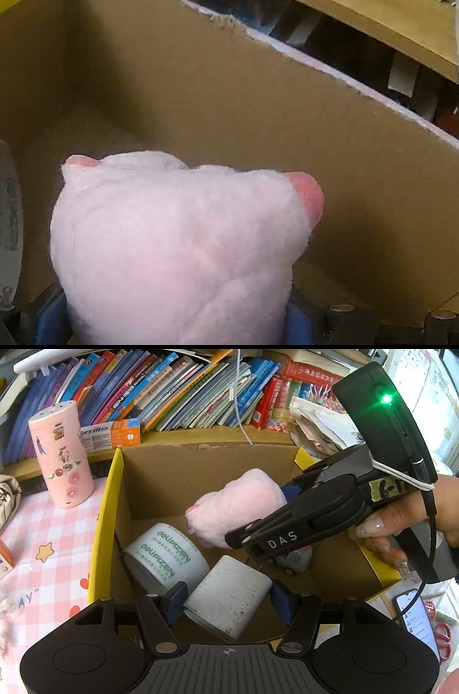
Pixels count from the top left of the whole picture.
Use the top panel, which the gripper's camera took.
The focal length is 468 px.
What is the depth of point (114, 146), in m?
0.270
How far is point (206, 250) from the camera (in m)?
0.104
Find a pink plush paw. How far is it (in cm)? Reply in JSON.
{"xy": [179, 259], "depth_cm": 10.4}
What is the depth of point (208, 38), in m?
0.173
